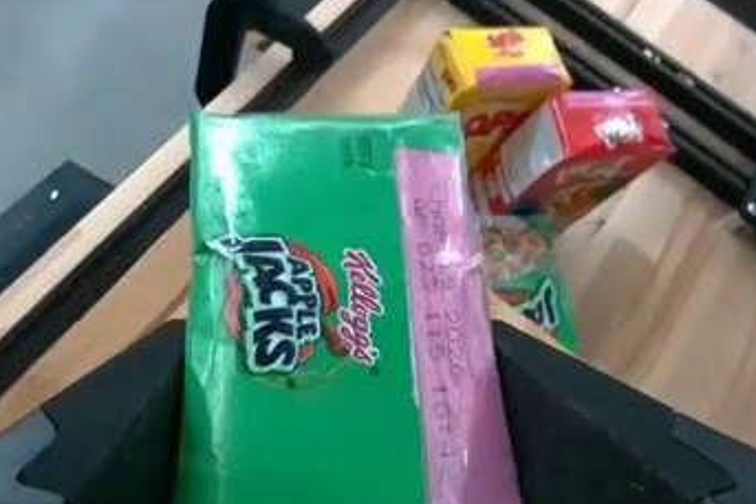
Q1. which way sideways does the red box seen at 594,137 need to go in the picture to line up with the gripper?
A1. left

Q2. Gripper needs clearance from the yellow box seen at 490,78. Right or left?
A2. left

